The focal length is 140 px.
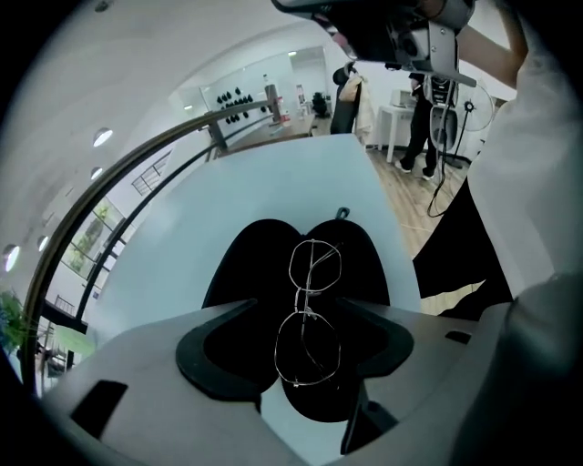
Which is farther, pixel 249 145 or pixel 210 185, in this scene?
pixel 249 145

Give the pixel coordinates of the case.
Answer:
(247, 265)

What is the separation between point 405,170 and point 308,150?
5.573 ft

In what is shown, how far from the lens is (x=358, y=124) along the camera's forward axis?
69.9 cm

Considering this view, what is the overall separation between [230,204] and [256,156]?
29.5 centimetres

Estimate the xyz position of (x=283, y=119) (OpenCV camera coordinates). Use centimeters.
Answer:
(-8.1, -86.1, 87.0)

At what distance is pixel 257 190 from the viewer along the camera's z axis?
12.63 inches

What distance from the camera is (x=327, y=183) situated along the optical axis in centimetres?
27.6

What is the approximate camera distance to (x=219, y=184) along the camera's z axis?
0.403 metres

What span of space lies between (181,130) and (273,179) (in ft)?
2.707

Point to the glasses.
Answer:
(314, 265)

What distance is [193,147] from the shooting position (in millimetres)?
2027

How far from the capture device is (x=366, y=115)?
64.0 centimetres

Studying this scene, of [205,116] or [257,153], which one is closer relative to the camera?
[257,153]

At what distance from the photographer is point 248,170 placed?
16.36 inches

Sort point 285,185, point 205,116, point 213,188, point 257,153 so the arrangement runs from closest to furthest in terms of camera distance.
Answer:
point 285,185
point 213,188
point 257,153
point 205,116

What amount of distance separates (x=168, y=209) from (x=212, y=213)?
0.286m

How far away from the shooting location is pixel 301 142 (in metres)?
0.480

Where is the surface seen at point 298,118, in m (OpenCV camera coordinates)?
(0.037, -1.096, 1.097)
